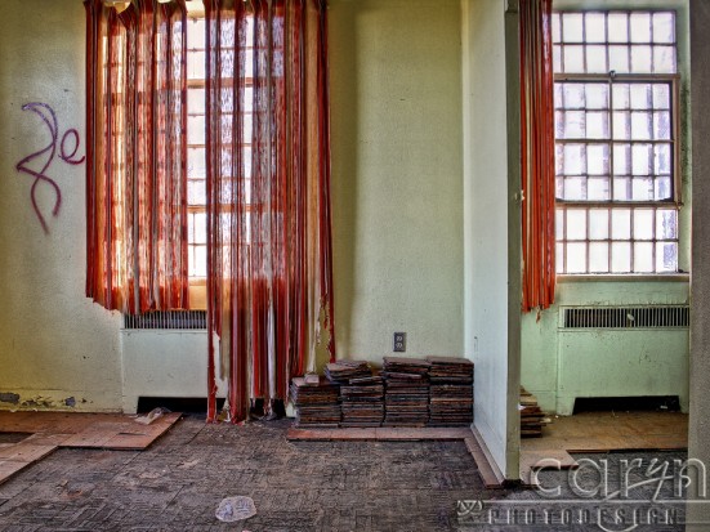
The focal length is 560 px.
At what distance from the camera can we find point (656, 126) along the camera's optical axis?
459 centimetres

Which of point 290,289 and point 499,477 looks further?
point 290,289

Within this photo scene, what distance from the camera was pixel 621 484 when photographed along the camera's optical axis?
3189mm

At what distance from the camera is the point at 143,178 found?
431cm

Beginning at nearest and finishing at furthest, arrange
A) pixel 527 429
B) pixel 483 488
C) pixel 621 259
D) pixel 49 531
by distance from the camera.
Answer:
pixel 49 531, pixel 483 488, pixel 527 429, pixel 621 259

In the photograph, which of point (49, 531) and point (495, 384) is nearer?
point (49, 531)

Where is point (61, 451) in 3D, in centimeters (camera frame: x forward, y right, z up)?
(367, -196, -124)

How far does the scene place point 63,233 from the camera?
4.44 meters

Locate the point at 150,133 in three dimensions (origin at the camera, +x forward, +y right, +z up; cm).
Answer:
(426, -158, 102)

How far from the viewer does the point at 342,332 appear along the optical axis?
442cm

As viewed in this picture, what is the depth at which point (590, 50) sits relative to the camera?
15.0 ft

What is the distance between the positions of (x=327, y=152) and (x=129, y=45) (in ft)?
5.74

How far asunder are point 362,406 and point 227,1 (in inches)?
127

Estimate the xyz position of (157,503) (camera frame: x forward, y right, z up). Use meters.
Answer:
(2.93, -1.04, -1.25)

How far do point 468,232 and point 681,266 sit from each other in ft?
5.99

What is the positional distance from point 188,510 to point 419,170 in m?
2.87

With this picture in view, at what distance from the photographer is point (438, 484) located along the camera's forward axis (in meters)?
3.17

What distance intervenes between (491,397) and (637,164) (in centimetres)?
241

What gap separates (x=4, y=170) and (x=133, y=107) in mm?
1235

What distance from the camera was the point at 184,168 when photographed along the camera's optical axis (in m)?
4.27

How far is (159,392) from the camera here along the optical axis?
4.41 m

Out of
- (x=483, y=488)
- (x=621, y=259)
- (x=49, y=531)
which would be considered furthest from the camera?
(x=621, y=259)

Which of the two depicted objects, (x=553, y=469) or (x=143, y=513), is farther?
(x=553, y=469)
